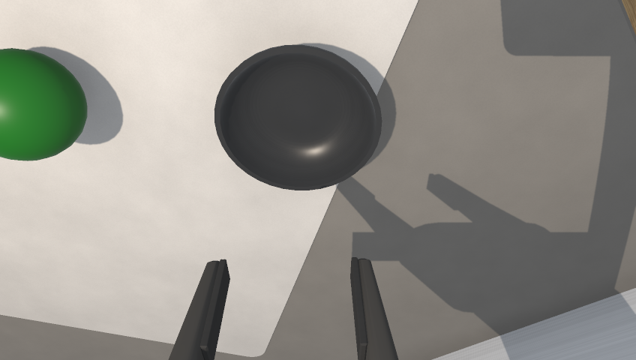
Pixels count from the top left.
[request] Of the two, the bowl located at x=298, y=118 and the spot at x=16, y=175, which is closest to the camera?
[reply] bowl located at x=298, y=118
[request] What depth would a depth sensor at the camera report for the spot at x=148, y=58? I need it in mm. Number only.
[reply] 225
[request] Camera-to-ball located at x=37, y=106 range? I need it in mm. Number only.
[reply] 194
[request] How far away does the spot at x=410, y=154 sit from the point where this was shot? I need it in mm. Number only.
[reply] 264
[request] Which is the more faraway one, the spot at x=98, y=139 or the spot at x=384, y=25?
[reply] spot at x=98, y=139
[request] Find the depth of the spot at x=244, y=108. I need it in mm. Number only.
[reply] 234
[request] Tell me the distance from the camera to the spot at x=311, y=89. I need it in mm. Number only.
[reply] 230
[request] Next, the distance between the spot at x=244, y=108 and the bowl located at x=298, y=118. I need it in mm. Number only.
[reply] 32
